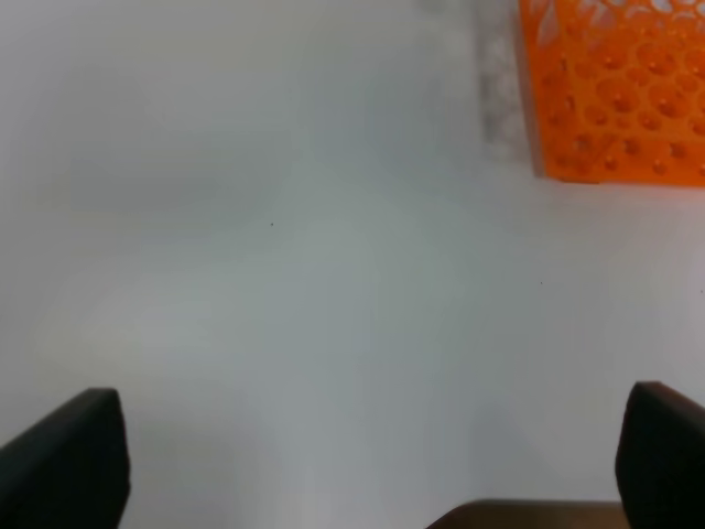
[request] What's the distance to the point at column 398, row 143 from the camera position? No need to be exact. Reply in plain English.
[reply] The range from the camera to the point at column 398, row 143 is 339mm.
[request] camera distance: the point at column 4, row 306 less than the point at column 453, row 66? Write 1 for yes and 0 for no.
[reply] 1
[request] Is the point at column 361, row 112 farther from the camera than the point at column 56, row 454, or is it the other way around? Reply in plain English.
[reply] For the point at column 361, row 112 versus the point at column 56, row 454, the deeper object is the point at column 361, row 112.
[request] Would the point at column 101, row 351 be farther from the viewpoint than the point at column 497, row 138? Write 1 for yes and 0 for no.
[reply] 0
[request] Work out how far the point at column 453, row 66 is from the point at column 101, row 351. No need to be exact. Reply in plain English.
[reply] The segment joining the point at column 453, row 66 and the point at column 101, row 351 has a length of 233mm.
